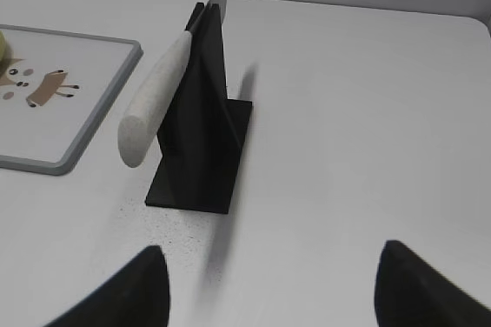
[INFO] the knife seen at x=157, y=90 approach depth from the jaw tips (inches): 7.1
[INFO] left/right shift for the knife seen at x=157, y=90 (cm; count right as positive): -7.3
